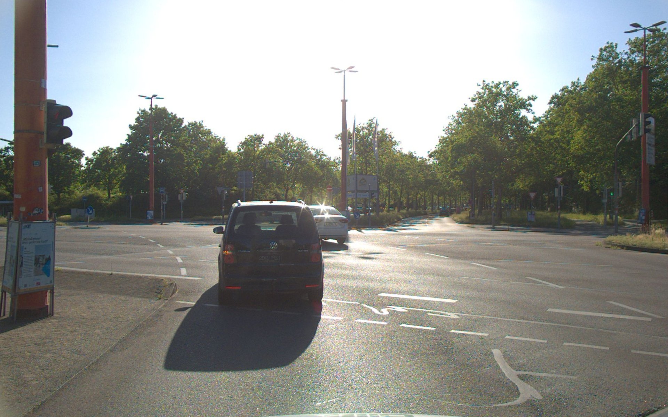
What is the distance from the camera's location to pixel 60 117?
763cm

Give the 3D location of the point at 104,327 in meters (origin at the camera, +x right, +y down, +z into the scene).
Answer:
(-3.00, 1.50, 7.19)

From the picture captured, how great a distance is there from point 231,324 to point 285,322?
2.32 ft

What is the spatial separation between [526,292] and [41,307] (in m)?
7.99

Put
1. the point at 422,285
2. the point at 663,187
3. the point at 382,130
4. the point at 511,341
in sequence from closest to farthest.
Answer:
the point at 511,341 → the point at 422,285 → the point at 663,187 → the point at 382,130

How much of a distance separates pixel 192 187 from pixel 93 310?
68566 millimetres

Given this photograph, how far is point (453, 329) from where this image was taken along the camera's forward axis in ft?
24.1

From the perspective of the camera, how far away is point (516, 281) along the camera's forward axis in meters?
11.6

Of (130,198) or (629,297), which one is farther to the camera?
(130,198)

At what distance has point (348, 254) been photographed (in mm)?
17797

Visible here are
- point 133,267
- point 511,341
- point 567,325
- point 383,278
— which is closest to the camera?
point 511,341

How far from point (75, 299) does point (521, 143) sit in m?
52.2

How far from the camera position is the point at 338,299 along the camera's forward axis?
967 cm

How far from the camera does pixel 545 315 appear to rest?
8.15 m

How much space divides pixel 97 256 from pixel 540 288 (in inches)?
521

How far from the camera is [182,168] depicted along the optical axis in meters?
75.8

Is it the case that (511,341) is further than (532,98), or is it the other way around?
(532,98)

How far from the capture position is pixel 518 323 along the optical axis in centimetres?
773

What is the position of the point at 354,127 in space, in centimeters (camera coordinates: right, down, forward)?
(144, -720, 5477)

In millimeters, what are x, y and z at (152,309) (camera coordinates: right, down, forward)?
(-2825, 1514, 8514)

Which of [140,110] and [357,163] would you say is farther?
[140,110]

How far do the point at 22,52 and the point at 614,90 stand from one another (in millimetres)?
60137

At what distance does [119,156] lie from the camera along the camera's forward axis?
2918 inches
